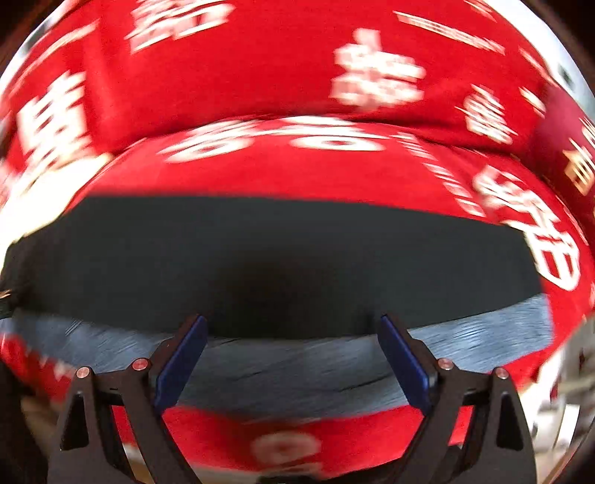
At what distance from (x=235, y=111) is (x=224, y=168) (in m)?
0.226

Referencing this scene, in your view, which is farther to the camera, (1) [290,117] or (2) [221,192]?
(1) [290,117]

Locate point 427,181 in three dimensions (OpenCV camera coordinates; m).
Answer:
(0.176, -0.095, 0.251)

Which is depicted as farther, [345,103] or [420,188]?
[345,103]

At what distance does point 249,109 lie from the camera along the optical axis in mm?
382

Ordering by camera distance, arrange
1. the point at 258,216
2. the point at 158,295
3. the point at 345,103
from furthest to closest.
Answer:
the point at 345,103, the point at 258,216, the point at 158,295

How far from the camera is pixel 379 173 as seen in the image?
251 mm

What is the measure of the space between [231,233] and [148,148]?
349mm

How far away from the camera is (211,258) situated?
0.159 meters

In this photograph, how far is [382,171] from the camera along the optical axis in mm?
255

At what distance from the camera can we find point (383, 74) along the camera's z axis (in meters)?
0.316

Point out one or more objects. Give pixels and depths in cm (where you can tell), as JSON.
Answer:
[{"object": "pants", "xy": [279, 253]}, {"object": "red backrest", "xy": [260, 63], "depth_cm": 30.6}]

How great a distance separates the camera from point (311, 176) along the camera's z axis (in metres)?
0.237

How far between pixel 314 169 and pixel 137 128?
439 millimetres

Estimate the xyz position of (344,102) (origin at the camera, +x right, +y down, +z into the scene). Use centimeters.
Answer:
(10.1, -29.5, 36.8)

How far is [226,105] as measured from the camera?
0.369 metres

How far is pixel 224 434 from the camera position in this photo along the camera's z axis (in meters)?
0.110

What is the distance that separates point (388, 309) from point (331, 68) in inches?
16.39
